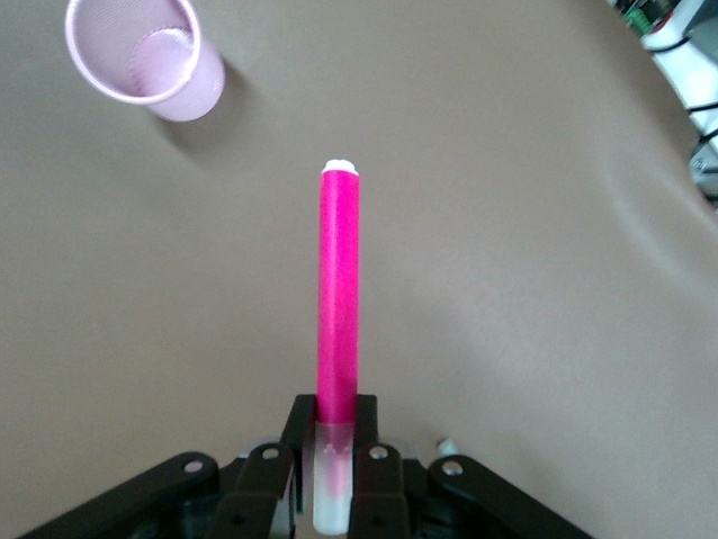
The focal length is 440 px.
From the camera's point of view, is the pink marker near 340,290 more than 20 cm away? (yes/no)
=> No
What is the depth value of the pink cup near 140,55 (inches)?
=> 15.2
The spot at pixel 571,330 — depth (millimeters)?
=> 472
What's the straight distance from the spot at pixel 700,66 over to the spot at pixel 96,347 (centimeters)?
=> 64.7
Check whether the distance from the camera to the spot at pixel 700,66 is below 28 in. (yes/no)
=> Yes
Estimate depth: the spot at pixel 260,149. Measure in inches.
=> 16.3
